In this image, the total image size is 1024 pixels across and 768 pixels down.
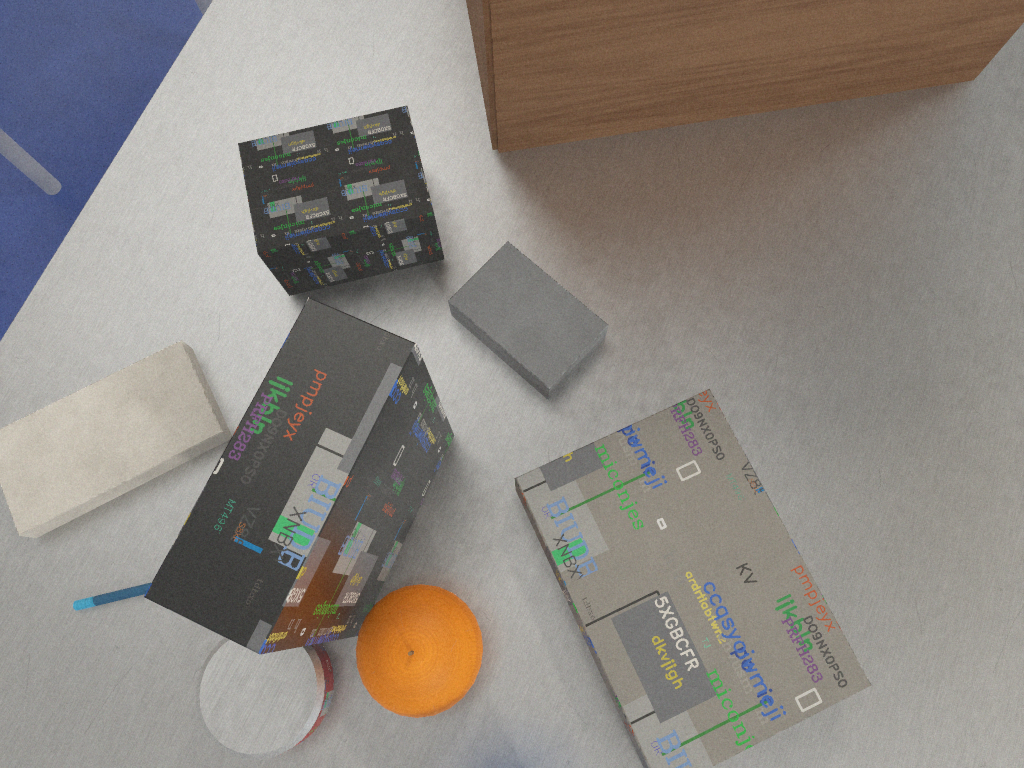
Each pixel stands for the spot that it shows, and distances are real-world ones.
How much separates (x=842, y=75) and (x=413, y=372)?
460mm

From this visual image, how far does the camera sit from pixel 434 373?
24.14 inches

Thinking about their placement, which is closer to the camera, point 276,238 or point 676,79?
point 276,238

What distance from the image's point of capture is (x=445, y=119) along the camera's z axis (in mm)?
673

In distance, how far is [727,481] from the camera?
52.9 cm

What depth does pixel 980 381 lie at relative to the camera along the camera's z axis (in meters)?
0.605

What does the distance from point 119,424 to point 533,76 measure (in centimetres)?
39.4

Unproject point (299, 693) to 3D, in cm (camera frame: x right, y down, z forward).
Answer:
(-13.9, 20.2, 51.9)

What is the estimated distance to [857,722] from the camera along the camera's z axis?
0.542 m

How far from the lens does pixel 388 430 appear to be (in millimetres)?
405

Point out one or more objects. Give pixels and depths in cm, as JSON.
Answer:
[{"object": "box", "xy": [528, 319], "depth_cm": 58.9}]

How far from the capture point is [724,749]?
0.486 meters

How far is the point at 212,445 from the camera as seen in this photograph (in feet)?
1.947

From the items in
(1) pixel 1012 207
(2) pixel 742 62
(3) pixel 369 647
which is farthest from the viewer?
(1) pixel 1012 207

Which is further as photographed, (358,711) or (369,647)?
(358,711)

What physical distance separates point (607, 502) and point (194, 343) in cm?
34.4

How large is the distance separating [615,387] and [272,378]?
29.7cm

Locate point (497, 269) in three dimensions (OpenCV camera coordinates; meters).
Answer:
(-0.011, -0.086, 0.600)
